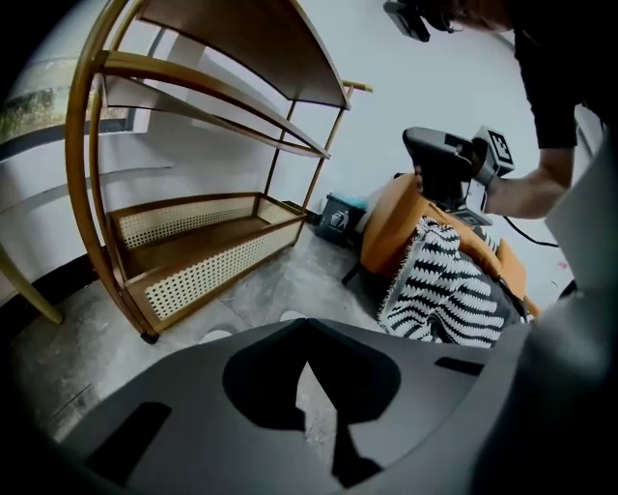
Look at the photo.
Q: Which lies at a shorter distance from the camera: the spot at pixel x=240, y=286 or the spot at pixel x=349, y=278?
A: Between the spot at pixel x=240, y=286 and the spot at pixel x=349, y=278, the one more in the foreground is the spot at pixel x=240, y=286.
Q: Find a rounded wooden shelf rack. Give the pixel, then the depth in inches. (Use 'null' if it's out of view.)
A: x=193, y=242, 18 inches
Q: How far is it from the spot at pixel x=246, y=193 over to the spot at pixel x=230, y=228? A rough figure will do.
A: The 3D distance between the spot at pixel x=246, y=193 and the spot at pixel x=230, y=228 comes to 7 inches.
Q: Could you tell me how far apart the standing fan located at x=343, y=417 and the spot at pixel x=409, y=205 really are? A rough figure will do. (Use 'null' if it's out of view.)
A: null
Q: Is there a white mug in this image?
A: No
